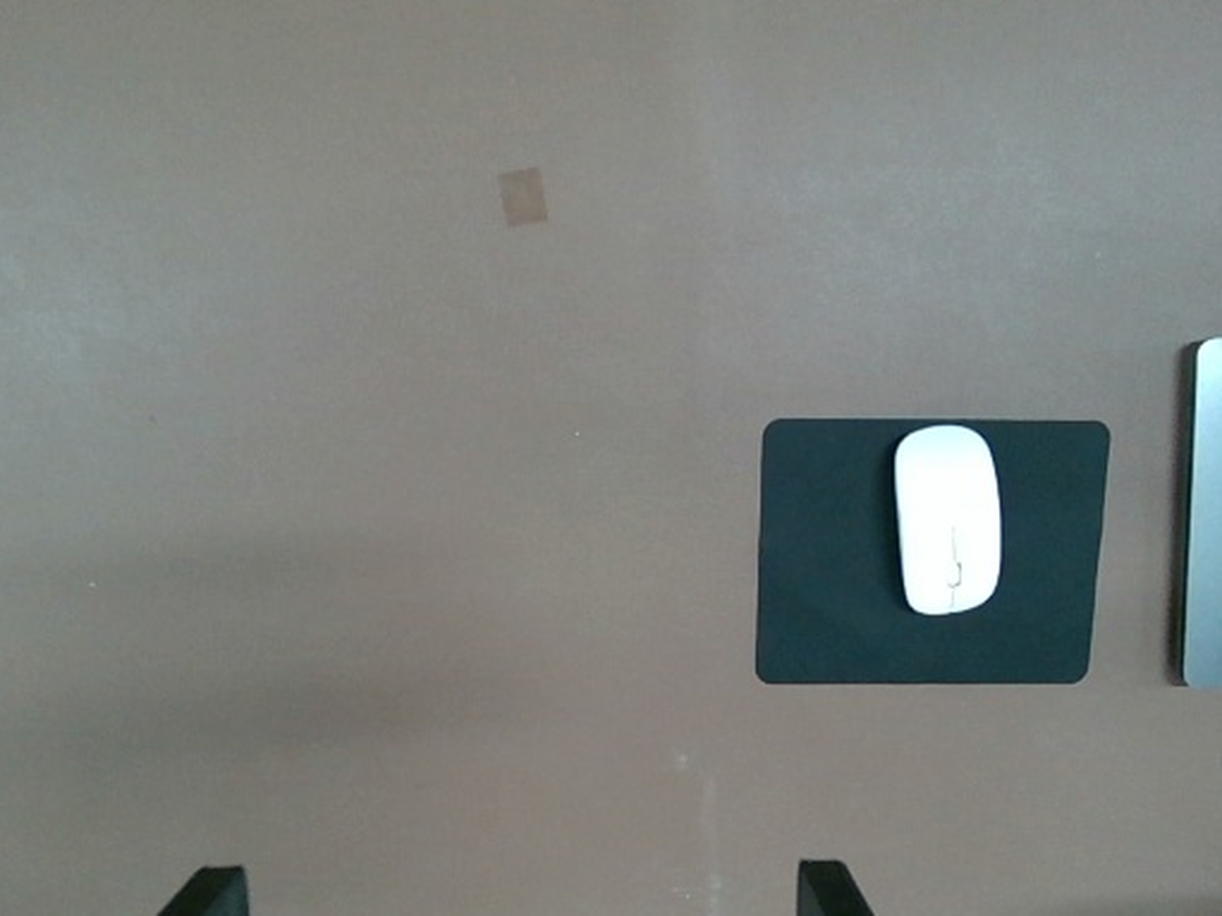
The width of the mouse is 6.0 centimetres.
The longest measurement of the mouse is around 10.9 centimetres.
